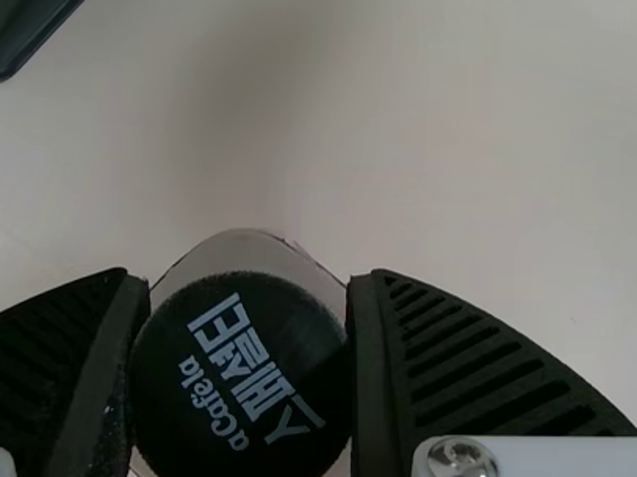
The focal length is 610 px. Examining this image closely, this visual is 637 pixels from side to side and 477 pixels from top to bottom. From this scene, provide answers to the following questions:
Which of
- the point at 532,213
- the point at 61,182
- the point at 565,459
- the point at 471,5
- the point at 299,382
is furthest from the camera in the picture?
the point at 471,5

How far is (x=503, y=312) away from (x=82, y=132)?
0.249 metres

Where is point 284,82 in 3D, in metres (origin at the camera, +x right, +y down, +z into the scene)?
(-0.020, -0.091, 0.354)

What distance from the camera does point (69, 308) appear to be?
0.348ft

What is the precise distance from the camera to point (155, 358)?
0.332 ft

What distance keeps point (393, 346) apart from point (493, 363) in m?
0.016

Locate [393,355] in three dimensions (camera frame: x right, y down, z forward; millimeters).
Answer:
(12, 18, 97)

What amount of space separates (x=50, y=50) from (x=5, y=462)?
0.330 meters

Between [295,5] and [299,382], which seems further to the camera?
[295,5]

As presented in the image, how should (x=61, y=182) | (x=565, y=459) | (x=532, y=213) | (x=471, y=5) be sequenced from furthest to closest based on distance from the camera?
1. (x=471, y=5)
2. (x=532, y=213)
3. (x=61, y=182)
4. (x=565, y=459)

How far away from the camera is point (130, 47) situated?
0.350 meters

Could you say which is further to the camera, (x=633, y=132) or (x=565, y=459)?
(x=633, y=132)

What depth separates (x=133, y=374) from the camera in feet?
0.332

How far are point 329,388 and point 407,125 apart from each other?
0.270m

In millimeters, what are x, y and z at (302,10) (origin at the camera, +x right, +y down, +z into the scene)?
(-10, -139, 369)

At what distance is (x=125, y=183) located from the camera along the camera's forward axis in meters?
0.327

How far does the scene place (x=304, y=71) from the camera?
0.357 meters

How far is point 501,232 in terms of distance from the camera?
34.1 centimetres

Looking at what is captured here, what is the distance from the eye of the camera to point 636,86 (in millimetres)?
377

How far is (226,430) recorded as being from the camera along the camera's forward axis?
0.331ft

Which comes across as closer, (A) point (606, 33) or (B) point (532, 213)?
(B) point (532, 213)
